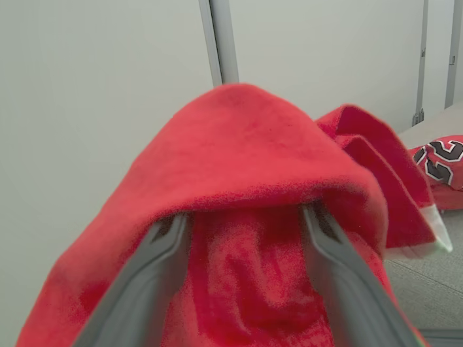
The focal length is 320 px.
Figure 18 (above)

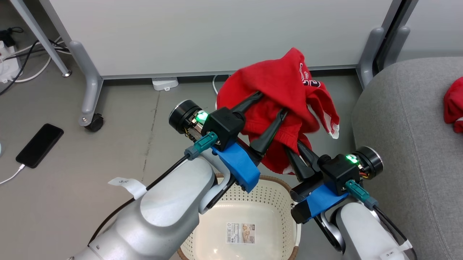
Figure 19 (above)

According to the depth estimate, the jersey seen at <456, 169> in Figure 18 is 40.0cm from the camera.
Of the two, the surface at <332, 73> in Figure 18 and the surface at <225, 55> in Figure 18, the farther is the surface at <332, 73> in Figure 18.
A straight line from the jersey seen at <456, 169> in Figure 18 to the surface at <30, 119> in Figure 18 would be 63.8cm long.
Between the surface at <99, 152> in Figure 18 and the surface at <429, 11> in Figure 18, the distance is 136.2cm.
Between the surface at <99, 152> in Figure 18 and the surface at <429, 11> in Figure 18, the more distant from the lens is the surface at <429, 11> in Figure 18.
